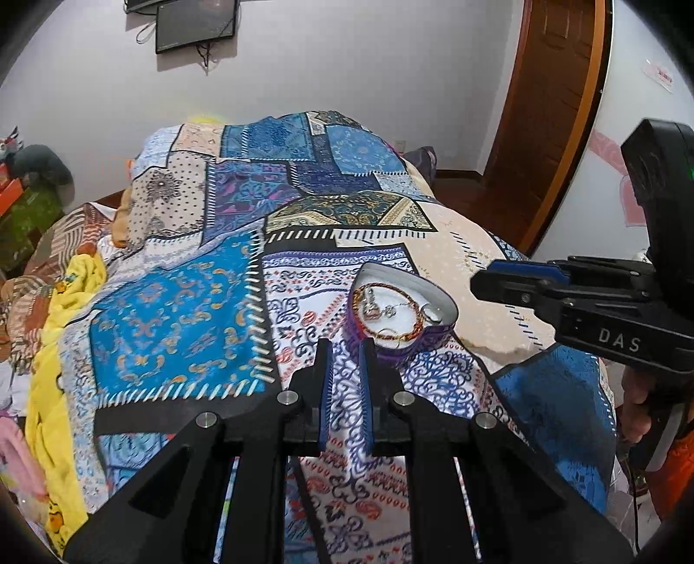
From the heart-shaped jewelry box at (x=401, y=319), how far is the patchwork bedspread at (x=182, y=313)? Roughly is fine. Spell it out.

Twenty-one centimetres.

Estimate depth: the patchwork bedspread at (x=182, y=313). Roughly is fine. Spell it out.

Twenty-two centimetres.

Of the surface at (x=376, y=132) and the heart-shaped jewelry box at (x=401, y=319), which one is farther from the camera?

The surface at (x=376, y=132).

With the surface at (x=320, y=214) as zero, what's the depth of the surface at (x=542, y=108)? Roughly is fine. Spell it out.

Eighty-two centimetres.

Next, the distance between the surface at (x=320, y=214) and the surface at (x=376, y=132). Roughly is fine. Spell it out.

One hundred forty-six centimetres.

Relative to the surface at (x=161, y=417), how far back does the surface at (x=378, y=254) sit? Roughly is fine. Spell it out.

Seventeen centimetres.

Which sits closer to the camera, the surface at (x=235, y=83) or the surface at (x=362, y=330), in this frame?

The surface at (x=362, y=330).

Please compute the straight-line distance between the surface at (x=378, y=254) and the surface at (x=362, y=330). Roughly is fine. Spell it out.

Fourteen centimetres.

